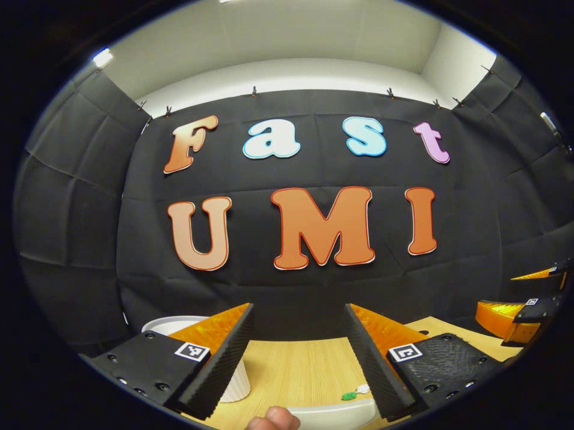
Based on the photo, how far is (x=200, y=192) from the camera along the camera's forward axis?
2.023 feet

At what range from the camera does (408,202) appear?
0.562 metres

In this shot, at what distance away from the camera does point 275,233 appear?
1.909ft

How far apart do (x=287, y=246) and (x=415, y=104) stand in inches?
35.47

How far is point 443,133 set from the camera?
1.728 ft

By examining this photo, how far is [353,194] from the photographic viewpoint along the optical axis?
1.869ft

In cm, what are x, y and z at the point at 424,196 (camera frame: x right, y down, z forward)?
(48.8, -7.7, 55.0)

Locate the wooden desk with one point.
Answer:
(298, 370)

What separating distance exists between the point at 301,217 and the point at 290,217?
3.4 cm

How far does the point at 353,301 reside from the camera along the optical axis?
21.18 inches

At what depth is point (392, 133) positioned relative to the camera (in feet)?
1.997

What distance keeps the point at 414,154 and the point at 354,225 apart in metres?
0.407

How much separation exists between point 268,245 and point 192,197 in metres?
0.330

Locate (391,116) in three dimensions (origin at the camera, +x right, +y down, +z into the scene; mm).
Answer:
(436, -481, 619)

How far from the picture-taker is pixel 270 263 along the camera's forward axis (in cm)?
57.0
